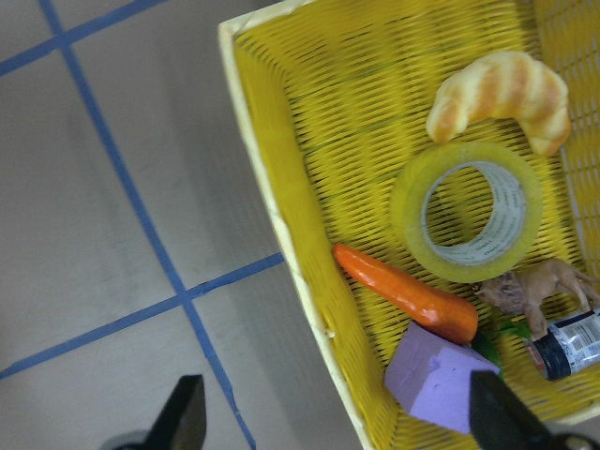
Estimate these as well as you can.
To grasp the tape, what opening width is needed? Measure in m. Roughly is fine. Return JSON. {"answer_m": 0.12}
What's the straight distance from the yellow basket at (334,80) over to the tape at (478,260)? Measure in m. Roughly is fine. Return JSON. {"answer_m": 0.19}
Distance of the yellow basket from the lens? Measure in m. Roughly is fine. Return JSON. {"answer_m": 0.36}
